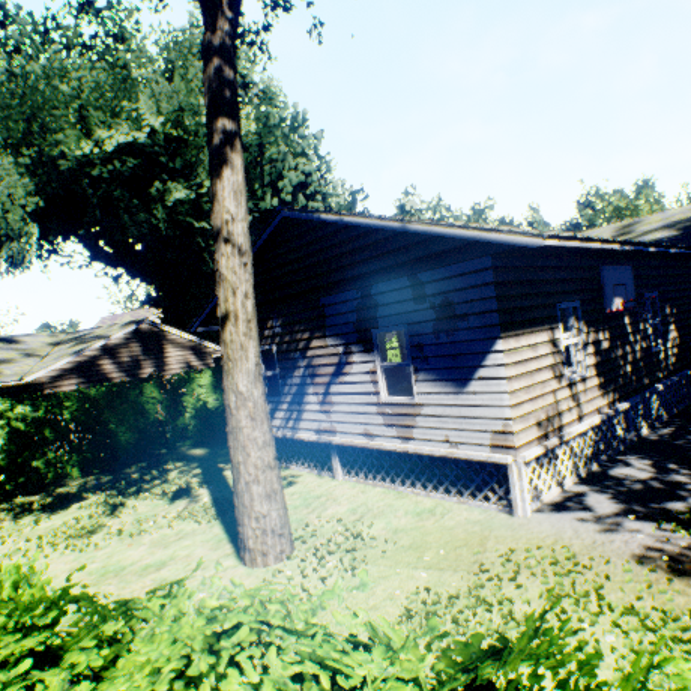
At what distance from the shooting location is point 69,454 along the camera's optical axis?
15.7 meters

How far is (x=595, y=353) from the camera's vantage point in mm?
10265

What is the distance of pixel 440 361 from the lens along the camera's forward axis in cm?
900

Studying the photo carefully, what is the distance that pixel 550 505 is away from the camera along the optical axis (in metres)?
8.38

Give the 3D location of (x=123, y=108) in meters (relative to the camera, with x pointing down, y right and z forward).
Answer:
(-11.31, -10.54, 23.60)

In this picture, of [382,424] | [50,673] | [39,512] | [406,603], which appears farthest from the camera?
[39,512]

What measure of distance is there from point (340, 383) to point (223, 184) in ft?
17.4

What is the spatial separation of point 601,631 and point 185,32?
1538 inches

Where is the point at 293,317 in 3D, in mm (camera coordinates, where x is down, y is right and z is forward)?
(-717, -1318, 12587)

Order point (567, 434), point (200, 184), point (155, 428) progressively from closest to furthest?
point (567, 434), point (155, 428), point (200, 184)

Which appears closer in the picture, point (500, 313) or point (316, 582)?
point (316, 582)

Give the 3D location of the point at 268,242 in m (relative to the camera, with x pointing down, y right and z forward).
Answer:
(-2.69, -1.99, 12.71)

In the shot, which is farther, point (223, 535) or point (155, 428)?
point (155, 428)

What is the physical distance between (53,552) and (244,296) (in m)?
6.74

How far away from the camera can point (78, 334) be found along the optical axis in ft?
84.2

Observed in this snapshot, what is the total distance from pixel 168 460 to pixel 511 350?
1352cm

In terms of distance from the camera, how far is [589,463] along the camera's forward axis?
10.3 m

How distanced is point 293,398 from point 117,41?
109 feet

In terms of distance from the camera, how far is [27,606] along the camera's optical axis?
2752 millimetres

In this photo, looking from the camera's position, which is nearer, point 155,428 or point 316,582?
point 316,582

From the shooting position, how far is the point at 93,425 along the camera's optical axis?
54.4ft

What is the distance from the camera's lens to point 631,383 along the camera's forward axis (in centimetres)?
1145

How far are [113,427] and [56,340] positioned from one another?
1081 centimetres
